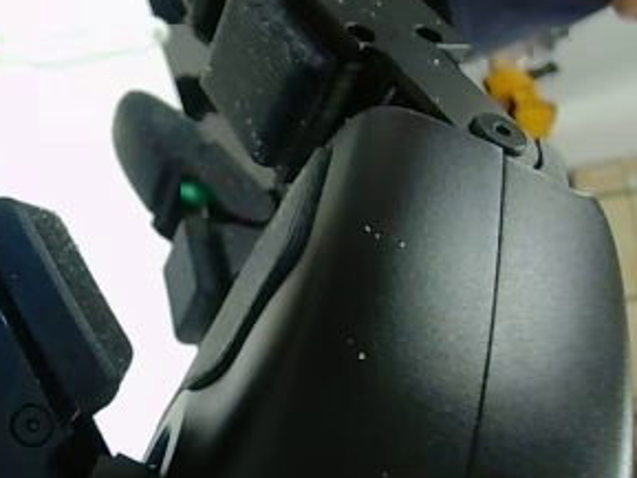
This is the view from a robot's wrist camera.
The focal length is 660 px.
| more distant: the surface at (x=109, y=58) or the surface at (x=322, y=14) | The surface at (x=109, y=58) |
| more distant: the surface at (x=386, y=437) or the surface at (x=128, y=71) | The surface at (x=128, y=71) |
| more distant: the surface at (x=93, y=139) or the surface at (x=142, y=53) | The surface at (x=142, y=53) |
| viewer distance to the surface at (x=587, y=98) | 3.289 m |
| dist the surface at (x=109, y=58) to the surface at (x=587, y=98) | 3.138 m |
